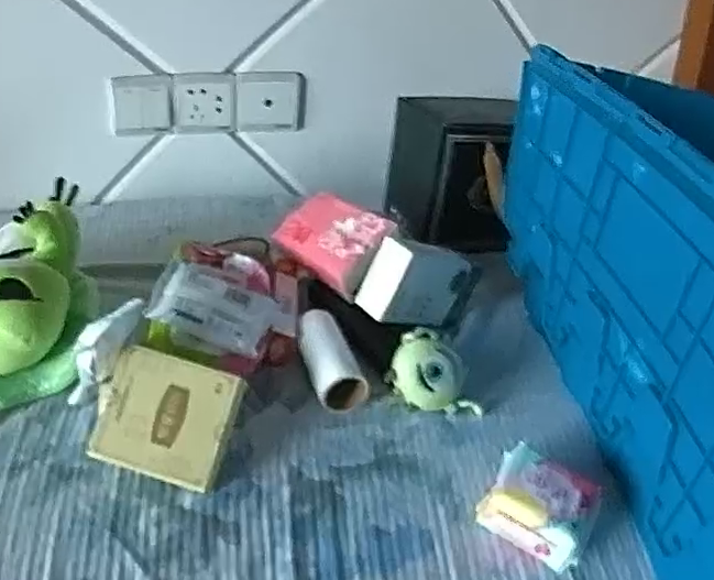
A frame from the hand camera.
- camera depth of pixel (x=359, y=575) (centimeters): 46.3
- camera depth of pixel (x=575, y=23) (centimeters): 94.3
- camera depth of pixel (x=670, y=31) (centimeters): 97.8
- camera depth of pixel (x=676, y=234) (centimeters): 43.3
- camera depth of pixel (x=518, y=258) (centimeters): 69.9
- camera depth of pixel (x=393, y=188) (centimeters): 88.8
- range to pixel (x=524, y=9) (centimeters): 91.4
